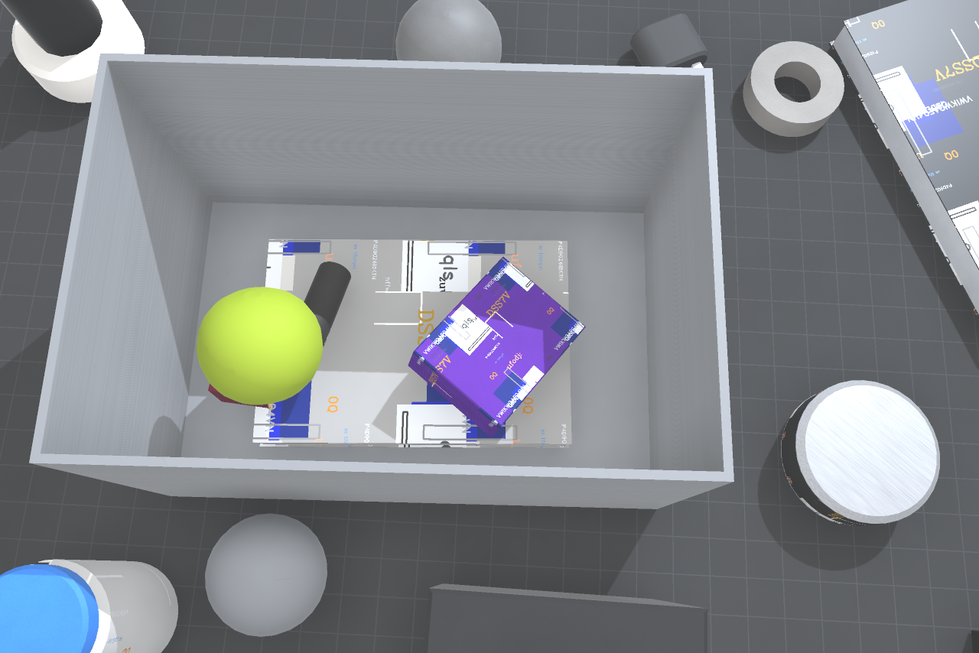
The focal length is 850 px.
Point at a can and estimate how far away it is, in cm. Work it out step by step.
Position in the image: (860, 454)
Opposite edges: (784, 468), (936, 438)
Apparent span = √((936 − 784)² + (468 − 438)²) = 155 px
True span ≈ 8.8 cm
Distance from the camera = focal length × true span ÷ apparent span = 850 × 8.8 ÷ 155 = 48.3 cm
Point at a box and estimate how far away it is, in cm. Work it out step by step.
Position in the image: (496, 346)
Opposite edges: (447, 400), (543, 290)
Apparent span = √((543 − 447)² + (400 − 290)²) = 146 px
True span ≈ 8.7 cm
Distance from the camera = focal length × true span ÷ apparent span = 850 × 8.7 ÷ 146 = 50.7 cm
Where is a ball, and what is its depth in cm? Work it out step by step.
Position in the image: (449, 33)
Opposite edges: (398, 31), (499, 31)
Apparent span = 499 − 398 = 101 px
True span ≈ 6.5 cm
Distance from the camera = focal length × true span ÷ apparent span = 850 × 6.5 ÷ 101 = 54.7 cm
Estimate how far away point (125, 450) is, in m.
0.450
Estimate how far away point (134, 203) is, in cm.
45.3
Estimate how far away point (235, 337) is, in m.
0.423
